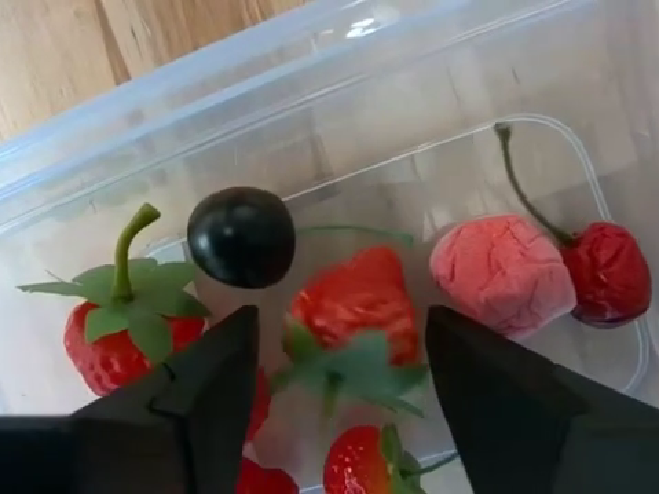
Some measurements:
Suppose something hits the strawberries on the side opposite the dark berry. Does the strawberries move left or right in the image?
Left

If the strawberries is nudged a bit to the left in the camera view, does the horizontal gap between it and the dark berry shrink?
Yes

